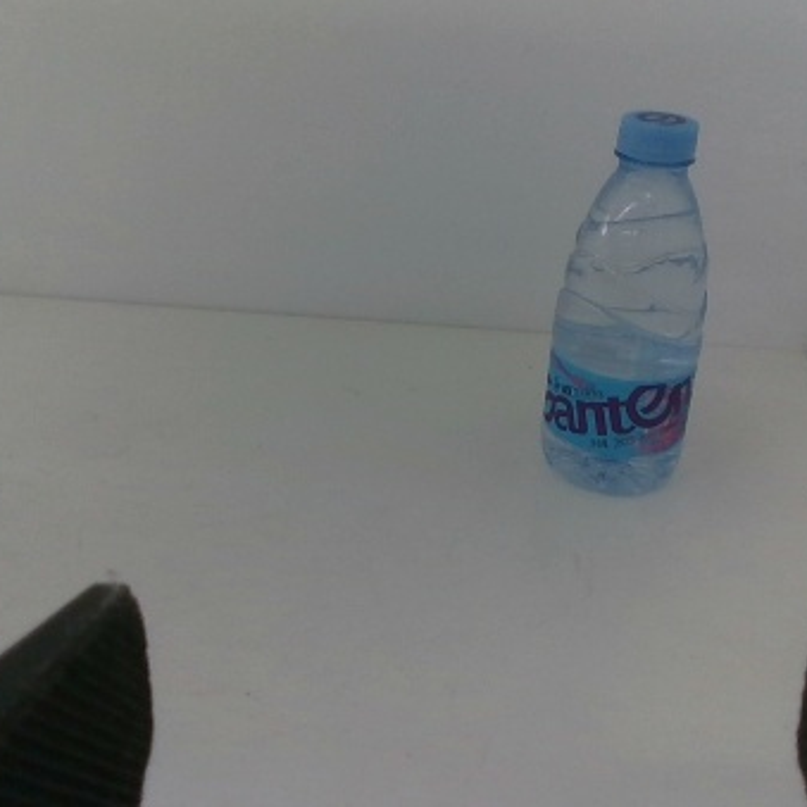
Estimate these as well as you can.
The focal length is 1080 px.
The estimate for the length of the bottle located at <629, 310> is 6.5 inches.
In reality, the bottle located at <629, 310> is 2.4 inches wide.
